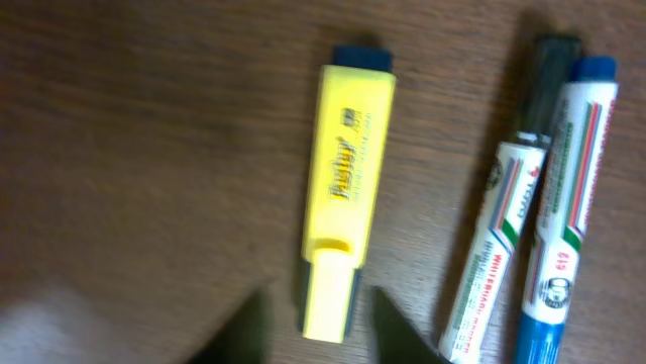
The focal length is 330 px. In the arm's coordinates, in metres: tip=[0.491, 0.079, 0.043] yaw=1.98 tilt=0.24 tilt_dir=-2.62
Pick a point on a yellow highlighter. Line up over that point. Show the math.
Yellow highlighter: pixel (357, 82)
Going straight down, the gripper lands at: (322, 252)
Error right in the picture ≈ 0.012 m
Error up in the picture ≈ 0.065 m
Picture right, in the arm's axes = (cos(yaw), sin(yaw)) = (cos(1.98), sin(1.98)) = (-0.398, 0.917)
Picture up, in the arm's axes = (-sin(yaw), cos(yaw)) = (-0.917, -0.398)
Move = error right * picture right + error up * picture up = 0.012 * (-0.398, 0.917) + 0.065 * (-0.917, -0.398) = (-0.064, -0.015) m
New position = tip + move = (0.491, 0.079) + (-0.064, -0.015) = (0.427, 0.064) m
Distance to move = sqrt((-0.064)^2 + (-0.015)^2) = 0.066 m
Lined up before the move (within 0.02 m)? 0.066 >= 0.02, so no
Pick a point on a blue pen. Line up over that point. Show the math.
Blue pen: pixel (588, 94)
Going straight down, the gripper lands at: (322, 252)
Error right in the picture ≈ 0.092 m
Error up in the picture ≈ 0.061 m
Picture right, in the arm's axes = (cos(yaw), sin(yaw)) = (cos(1.98), sin(1.98)) = (-0.398, 0.917)
Picture up, in the arm's axes = (-sin(yaw), cos(yaw)) = (-0.917, -0.398)
Move = error right * picture right + error up * picture up = 0.092 * (-0.398, 0.917) + 0.061 * (-0.917, -0.398) = (-0.093, 0.060) m
New position = tip + move = (0.491, 0.079) + (-0.093, 0.060) = (0.398, 0.139) m
Distance to move = sqrt((-0.093)^2 + 0.060^2) = 0.111 m
Lined up before the move (within 0.02 m)? 0.111 >= 0.02, so no
